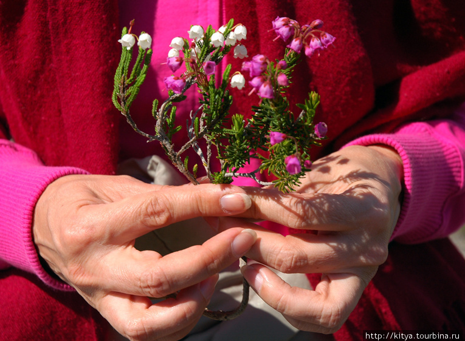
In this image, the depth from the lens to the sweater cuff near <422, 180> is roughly 24 centimetres.
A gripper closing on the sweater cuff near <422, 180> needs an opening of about 6 centimetres.
